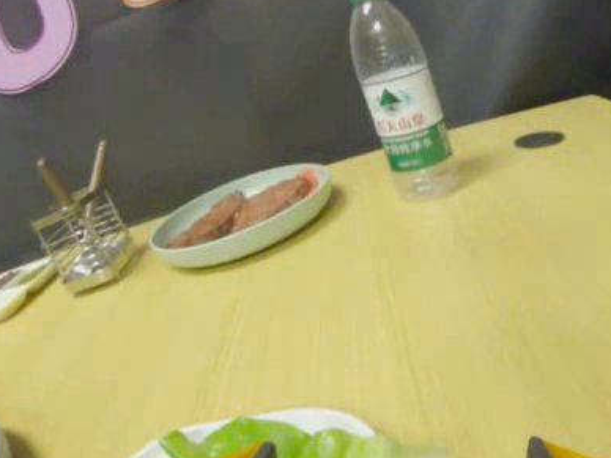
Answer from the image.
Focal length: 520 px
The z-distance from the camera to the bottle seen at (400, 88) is 17.6 inches.
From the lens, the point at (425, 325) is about 11.9 inches away.
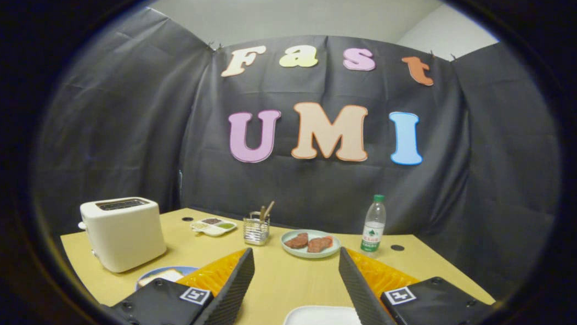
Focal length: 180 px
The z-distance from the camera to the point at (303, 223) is 35.2 inches.
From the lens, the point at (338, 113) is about 35.5 inches away.
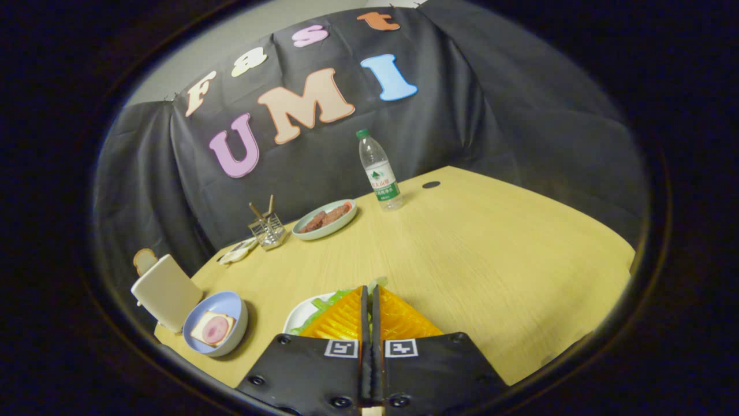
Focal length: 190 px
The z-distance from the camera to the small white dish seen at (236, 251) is 23.3 inches.
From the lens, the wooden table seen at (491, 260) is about 8.5 inches away.
